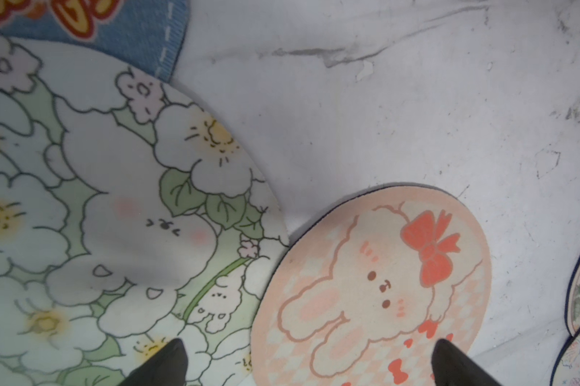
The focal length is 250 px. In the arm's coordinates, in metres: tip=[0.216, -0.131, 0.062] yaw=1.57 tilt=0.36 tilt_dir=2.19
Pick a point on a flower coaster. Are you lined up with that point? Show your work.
Flower coaster: at (82, 226)
Going straight down, the gripper lands at: (291, 292)
Offset right in the picture ≈ -0.085 m
Offset up in the picture ≈ 0.044 m
Picture right, in the arm's axes = (cos(yaw), sin(yaw)) = (cos(1.57), sin(1.57)) = (0.001, 1.000)
Picture up, in the arm's axes = (-sin(yaw), cos(yaw)) = (-1.000, 0.001)
Move = offset right × picture right + offset up × picture up = -0.085 × (0.001, 1.000) + 0.044 × (-1.000, 0.001) = (-0.044, -0.085) m
New position = tip + move = (0.216, -0.131) + (-0.044, -0.085) = (0.172, -0.216) m
Length of the move = √((-0.044)² + (-0.085)²) = 0.096 m
Lined up (within 0.02 m)? 0.096 ≥ 0.02, so no
